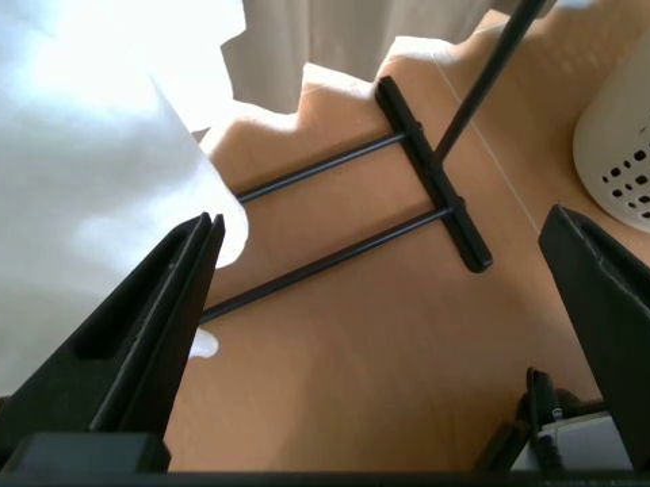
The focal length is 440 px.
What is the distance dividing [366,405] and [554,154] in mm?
588

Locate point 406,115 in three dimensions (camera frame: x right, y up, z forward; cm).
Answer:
(15.2, 23.8, 81.2)

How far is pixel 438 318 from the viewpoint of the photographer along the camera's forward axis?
74.4 cm

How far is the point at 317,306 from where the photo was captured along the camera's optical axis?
747 mm

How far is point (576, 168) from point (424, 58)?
36.8 cm

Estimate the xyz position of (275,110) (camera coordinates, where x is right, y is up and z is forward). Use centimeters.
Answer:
(-8.7, 23.8, 79.1)

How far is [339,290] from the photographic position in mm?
755

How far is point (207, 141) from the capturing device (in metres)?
0.818

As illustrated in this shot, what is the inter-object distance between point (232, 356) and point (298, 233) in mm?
233

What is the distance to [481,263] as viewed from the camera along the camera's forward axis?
739 millimetres

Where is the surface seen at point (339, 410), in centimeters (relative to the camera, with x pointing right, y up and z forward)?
(2.3, -26.5, 70.3)

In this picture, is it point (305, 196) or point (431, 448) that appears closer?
point (431, 448)

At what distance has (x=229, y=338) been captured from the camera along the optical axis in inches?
28.77

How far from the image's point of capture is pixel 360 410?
2.307 feet

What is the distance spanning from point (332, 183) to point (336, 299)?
21.3cm

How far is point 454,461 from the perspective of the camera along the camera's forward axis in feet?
2.235

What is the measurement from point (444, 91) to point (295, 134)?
0.311 meters

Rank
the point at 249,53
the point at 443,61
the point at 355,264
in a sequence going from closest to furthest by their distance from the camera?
the point at 249,53 < the point at 355,264 < the point at 443,61

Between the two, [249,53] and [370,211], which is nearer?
[249,53]

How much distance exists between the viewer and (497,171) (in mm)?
820

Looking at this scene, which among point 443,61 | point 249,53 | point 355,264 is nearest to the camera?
point 249,53

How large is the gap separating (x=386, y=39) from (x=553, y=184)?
409 millimetres

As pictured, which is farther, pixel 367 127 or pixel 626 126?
pixel 367 127
